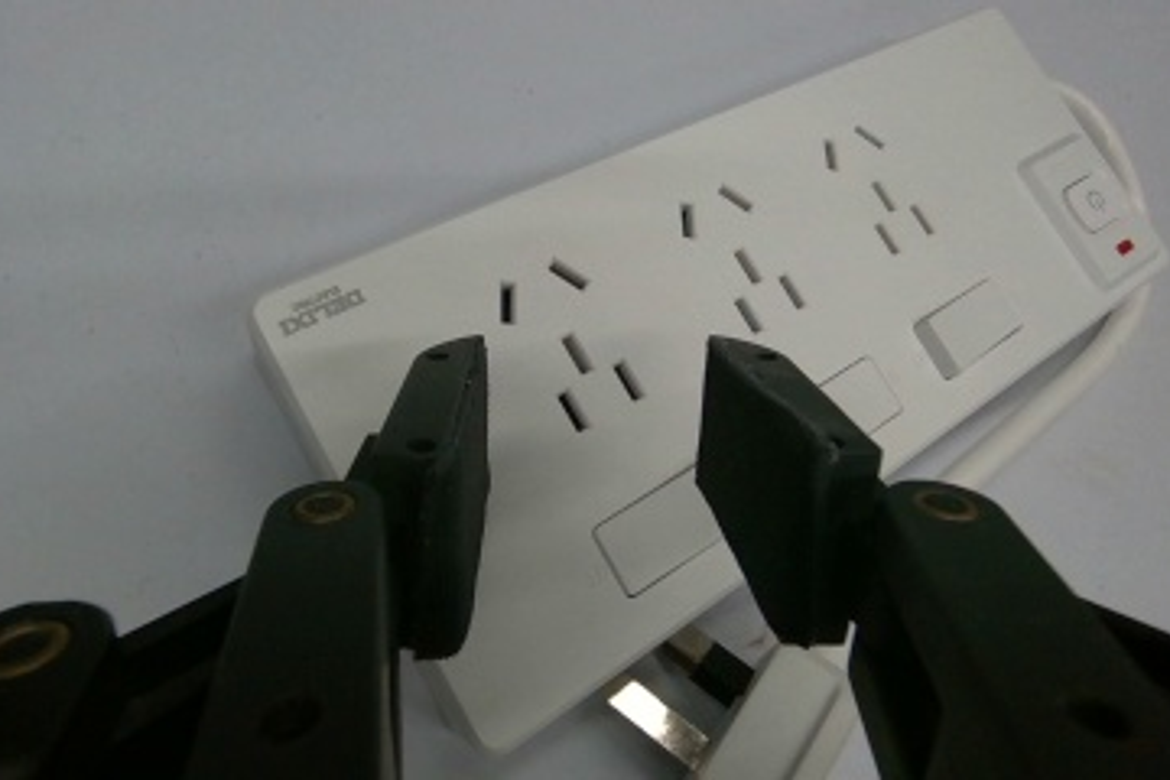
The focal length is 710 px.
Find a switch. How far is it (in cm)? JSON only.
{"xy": [973, 323], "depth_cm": 15.8}
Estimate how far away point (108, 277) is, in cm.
13.7
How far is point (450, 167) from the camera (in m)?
0.163
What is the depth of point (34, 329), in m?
0.131
